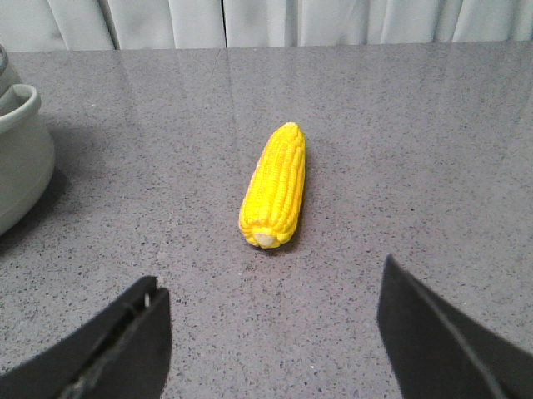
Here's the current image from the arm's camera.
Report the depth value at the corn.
Close to 34.0 centimeters.
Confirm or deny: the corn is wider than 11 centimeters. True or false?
False.
